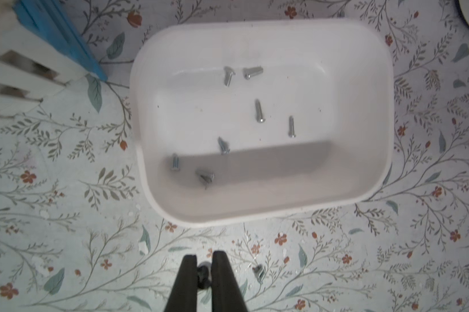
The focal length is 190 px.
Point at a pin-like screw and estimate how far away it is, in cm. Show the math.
Location: (291, 119)
Edge pixels: (292, 116), (292, 137)
Apparent span = 137 - 116 = 21 px
Actual span ≈ 2.4 cm
Depth = focal length * actual span / apparent span = 190 * 2.4 / 21 = 21.7 cm
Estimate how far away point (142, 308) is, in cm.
23.5
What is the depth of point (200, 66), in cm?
20.8
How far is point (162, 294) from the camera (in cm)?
23.6
